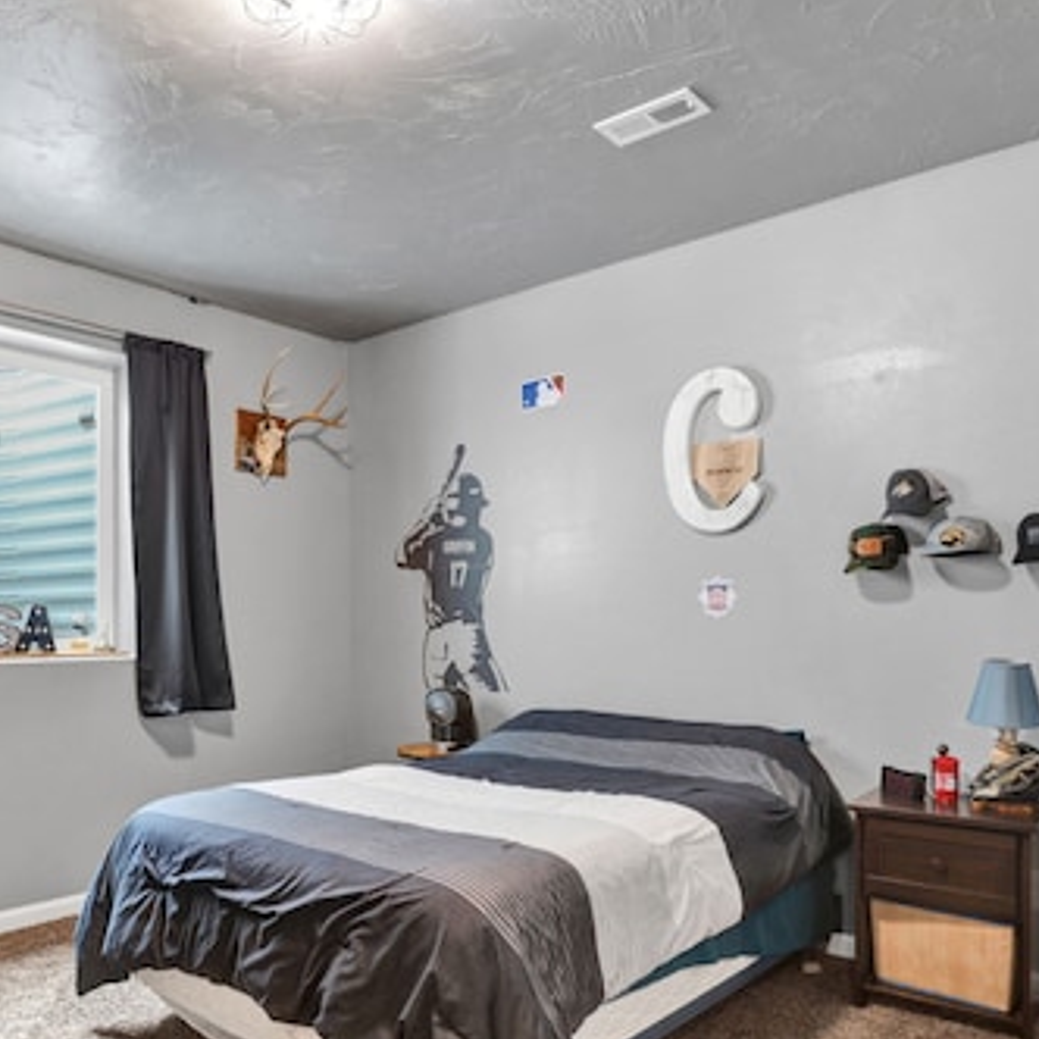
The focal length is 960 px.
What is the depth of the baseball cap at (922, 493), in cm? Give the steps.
Opposite edges: (884, 498), (951, 498)
Actual size ≈ 21.6 cm
Apparent size = 951 − 884 = 67 px
Distance from the camera = focal length × actual size ÷ apparent size = 960 × 21.6 ÷ 67 = 309.5 cm
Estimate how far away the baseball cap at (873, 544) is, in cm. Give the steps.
Opposite edges: (846, 547), (911, 547)
Actual size ≈ 21.0 cm
Apparent size = 911 − 846 = 65 px
Distance from the camera = focal length × actual size ÷ apparent size = 960 × 21.0 ÷ 65 = 310.2 cm
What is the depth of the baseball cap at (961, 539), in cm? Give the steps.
Opposite edges: (922, 545), (1001, 545)
Actual size ≈ 24.3 cm
Apparent size = 1001 − 922 = 79 px
Distance from the camera = focal length × actual size ÷ apparent size = 960 × 24.3 ÷ 79 = 295.3 cm
